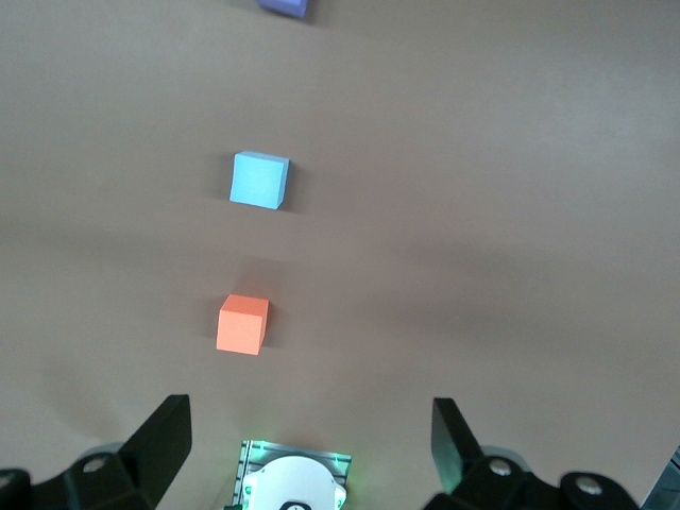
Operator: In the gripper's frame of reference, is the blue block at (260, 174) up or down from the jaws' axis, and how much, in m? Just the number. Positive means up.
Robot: 0.120
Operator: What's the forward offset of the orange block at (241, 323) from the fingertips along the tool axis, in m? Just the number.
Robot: 0.407
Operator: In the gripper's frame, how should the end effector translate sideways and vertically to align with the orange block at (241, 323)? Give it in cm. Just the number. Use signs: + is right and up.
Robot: [-12.7, -8.1]
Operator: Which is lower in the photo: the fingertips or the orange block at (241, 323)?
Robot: the fingertips
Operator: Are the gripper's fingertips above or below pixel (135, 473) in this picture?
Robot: above
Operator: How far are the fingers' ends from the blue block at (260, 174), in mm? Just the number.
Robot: 392
